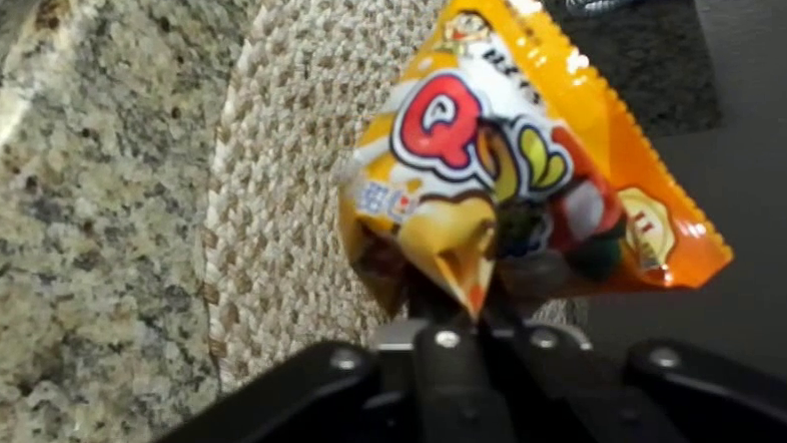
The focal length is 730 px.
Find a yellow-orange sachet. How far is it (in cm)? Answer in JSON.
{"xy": [483, 148], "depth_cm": 14.4}
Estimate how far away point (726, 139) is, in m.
0.67
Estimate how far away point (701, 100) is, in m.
0.66
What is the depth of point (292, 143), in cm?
32.4
